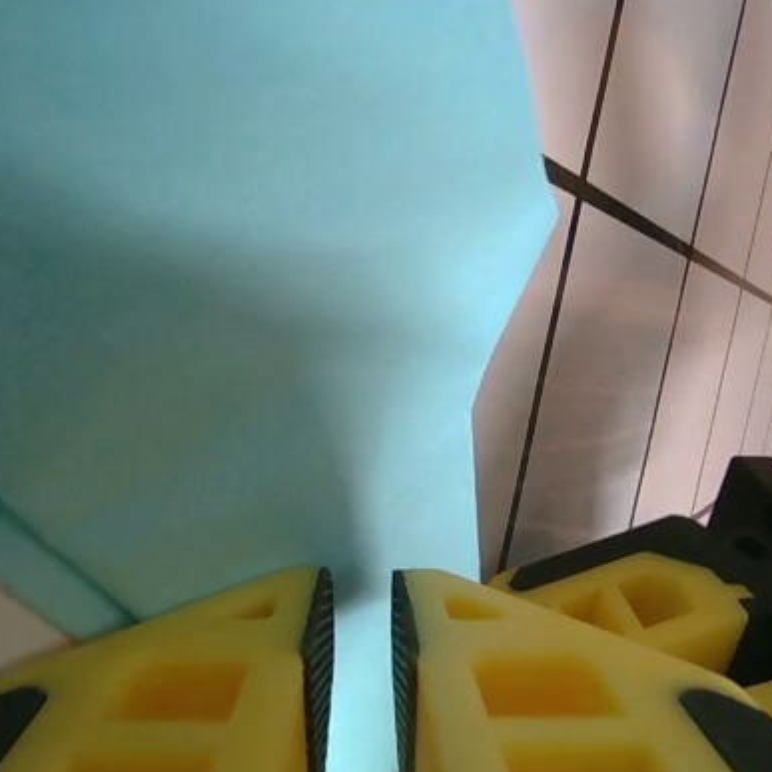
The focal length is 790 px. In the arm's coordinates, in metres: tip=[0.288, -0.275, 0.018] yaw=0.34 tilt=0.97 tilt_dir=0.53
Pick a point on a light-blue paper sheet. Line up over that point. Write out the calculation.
Light-blue paper sheet: at (128, 150)
Where the gripper would land: (319, 584)
Gap right in the image ≈ -0.020 m
Gap up in the image ≈ 0.054 m
Image right, in the arm's axes = (cos(yaw), sin(yaw)) = (cos(0.34), sin(0.34)) = (0.943, 0.333)
Image up, in the arm's axes = (-sin(yaw), cos(yaw)) = (-0.333, 0.943)
Move = gap right · image right + gap up · image up = -0.020 · (0.943, 0.333) + 0.054 · (-0.333, 0.943) = (-0.037, 0.044) m
Target = tip + move = (0.288, -0.275) + (-0.037, 0.044) = (0.251, -0.231) m
Distance to move = √((-0.037)² + 0.044²) = 0.057 m
Already lined up (within 0.02 m)? 0.057 ≥ 0.02, so no
